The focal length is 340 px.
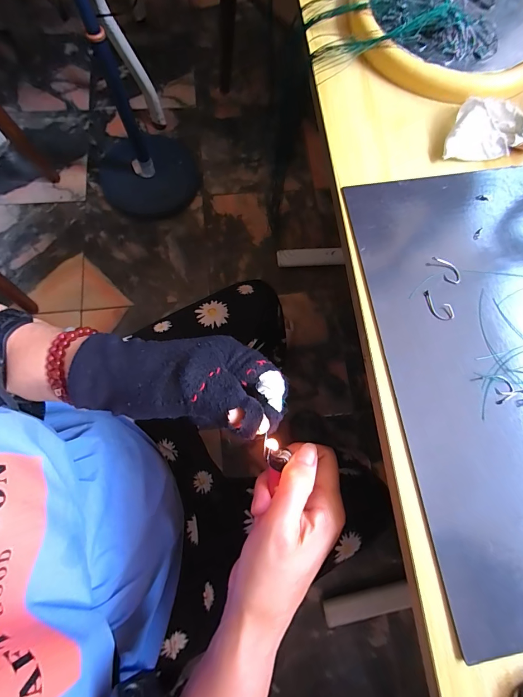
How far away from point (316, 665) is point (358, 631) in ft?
0.435

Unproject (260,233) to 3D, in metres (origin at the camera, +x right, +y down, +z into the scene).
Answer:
(-0.002, -0.401, 1.135)

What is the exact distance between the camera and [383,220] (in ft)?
0.803

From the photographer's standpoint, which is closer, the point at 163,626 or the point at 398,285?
the point at 398,285

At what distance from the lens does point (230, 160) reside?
47.97 inches

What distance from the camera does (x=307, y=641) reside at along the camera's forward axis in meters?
0.895

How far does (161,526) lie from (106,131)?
138.4cm

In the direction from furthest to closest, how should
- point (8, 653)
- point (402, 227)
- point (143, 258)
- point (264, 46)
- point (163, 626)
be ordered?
1. point (264, 46)
2. point (143, 258)
3. point (163, 626)
4. point (402, 227)
5. point (8, 653)

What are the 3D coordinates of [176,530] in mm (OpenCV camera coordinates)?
(-97, 208, 400)

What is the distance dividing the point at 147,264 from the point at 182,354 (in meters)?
0.961

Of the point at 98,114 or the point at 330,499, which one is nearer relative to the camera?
the point at 330,499

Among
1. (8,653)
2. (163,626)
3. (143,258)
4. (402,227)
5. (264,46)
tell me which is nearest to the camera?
(8,653)

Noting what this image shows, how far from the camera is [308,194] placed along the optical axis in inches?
46.82

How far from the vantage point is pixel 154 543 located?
357mm

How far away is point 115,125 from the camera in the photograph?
48.28 inches

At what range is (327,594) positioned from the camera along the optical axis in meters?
0.926

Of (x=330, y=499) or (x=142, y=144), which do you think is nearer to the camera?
(x=330, y=499)

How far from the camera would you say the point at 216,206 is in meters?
1.167

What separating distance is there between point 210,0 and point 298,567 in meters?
1.981

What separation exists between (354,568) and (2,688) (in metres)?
0.972

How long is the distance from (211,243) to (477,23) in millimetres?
963

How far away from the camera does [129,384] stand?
23.4 cm

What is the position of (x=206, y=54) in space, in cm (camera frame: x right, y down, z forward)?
(-23.5, -127.6, 139.4)
